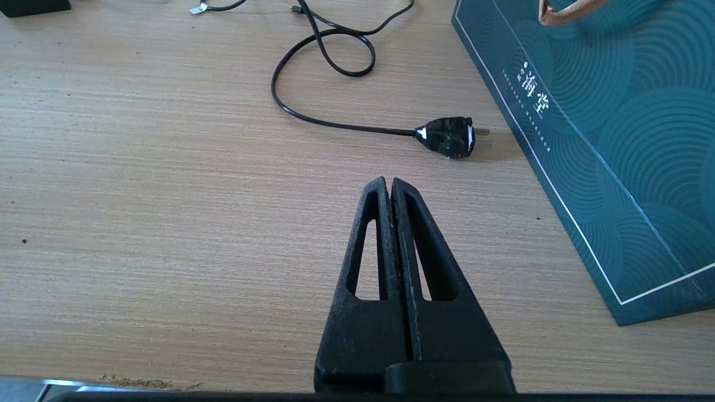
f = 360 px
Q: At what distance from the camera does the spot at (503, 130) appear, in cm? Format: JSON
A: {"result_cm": 29.6}
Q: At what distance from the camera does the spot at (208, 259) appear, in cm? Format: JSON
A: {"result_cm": 23.1}
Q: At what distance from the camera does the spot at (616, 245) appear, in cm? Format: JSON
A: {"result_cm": 21.0}
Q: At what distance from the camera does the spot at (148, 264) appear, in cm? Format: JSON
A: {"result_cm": 22.8}
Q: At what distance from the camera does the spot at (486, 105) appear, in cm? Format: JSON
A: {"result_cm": 30.9}
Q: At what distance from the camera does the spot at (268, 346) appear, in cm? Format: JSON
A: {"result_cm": 20.5}
